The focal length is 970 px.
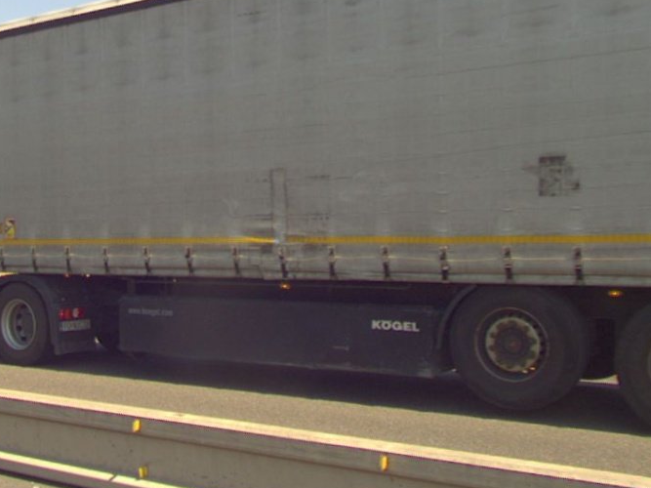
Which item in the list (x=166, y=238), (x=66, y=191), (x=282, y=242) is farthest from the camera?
(x=66, y=191)

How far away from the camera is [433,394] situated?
9105mm

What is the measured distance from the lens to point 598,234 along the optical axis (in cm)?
789

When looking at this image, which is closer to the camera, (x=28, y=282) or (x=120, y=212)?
(x=120, y=212)

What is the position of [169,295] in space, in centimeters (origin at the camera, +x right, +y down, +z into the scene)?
(-174, 56, 1082)

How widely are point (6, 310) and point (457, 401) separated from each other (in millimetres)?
5407

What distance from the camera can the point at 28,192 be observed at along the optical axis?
10.8 metres

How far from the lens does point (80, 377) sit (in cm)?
1033

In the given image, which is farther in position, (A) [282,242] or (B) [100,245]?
(B) [100,245]

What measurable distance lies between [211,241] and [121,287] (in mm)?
1489

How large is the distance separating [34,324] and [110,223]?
1.67 meters

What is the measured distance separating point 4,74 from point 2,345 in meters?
3.14

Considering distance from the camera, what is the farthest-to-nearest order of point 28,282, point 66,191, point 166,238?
point 28,282, point 66,191, point 166,238

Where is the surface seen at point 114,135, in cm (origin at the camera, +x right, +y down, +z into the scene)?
(-222, -113, 1019)

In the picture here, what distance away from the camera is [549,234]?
8068mm

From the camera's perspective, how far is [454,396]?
909 cm

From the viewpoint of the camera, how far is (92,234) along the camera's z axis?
1041 centimetres

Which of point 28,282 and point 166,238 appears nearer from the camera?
point 166,238

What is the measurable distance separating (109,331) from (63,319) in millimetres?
883

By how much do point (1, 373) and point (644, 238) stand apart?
679 cm

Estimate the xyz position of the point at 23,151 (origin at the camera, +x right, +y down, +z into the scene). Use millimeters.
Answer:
(-3456, -1045, 10828)

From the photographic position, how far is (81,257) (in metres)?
10.4

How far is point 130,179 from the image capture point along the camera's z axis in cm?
1012
